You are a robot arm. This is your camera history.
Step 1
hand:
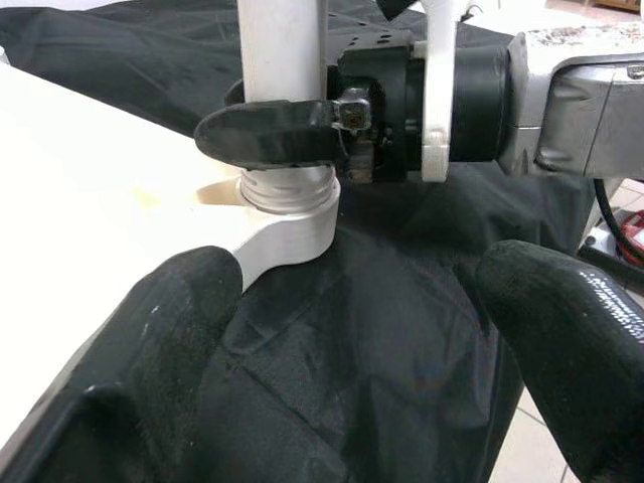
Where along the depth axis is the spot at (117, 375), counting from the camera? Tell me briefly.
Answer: Approximately 5.5 cm.
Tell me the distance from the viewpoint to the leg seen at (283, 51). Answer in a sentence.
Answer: It's about 14.6 cm away.
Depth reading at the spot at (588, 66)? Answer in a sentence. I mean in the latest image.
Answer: It's roughly 13.7 cm from the lens.
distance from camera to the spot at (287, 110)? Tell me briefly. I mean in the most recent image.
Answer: Depth: 14.1 cm.
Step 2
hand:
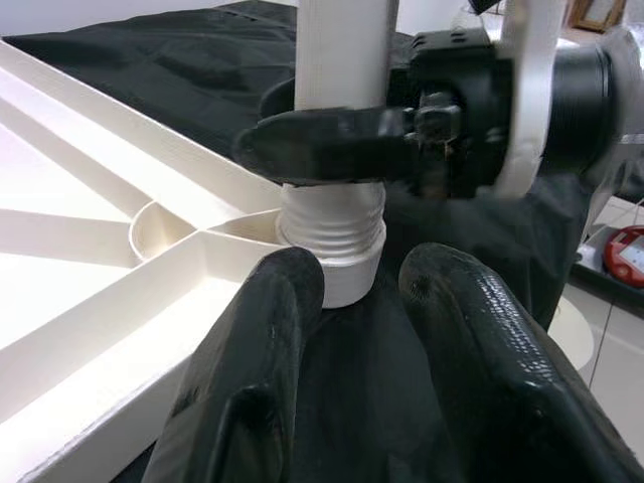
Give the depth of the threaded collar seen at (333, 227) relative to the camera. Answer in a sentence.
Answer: The threaded collar seen at (333, 227) sits about 18.7 cm away.
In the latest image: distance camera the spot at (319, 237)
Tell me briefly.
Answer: About 18.9 cm from the camera.
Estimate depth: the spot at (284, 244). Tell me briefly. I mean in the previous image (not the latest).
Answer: About 18.7 cm.
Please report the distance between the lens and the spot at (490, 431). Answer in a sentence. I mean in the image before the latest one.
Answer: It's about 15.0 cm away.
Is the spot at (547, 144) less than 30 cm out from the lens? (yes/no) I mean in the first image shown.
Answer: yes
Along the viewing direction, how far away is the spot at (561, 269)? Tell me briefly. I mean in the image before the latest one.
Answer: Roughly 7.4 cm from the viewpoint.
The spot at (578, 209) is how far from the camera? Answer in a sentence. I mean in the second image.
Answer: The spot at (578, 209) sits about 31.0 cm away.
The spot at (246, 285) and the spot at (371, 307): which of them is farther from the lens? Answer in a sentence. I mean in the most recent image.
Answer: My answer is the spot at (371, 307).
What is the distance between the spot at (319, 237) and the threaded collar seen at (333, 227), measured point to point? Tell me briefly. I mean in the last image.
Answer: About 0.8 cm.
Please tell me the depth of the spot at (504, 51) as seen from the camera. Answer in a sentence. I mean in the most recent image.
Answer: That's 13.5 cm.
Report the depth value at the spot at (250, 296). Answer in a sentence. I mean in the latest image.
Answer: The spot at (250, 296) sits about 7.2 cm away.
